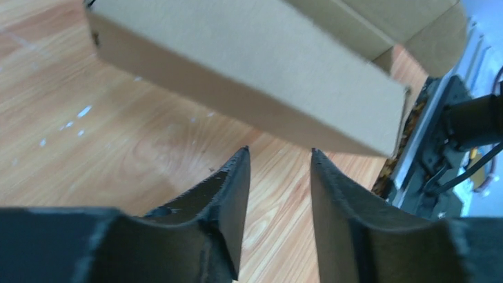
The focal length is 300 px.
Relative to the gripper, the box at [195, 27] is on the left.
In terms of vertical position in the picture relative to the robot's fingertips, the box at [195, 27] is further up.
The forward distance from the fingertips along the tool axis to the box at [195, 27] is 33 mm.
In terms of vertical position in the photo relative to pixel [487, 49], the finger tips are further down.
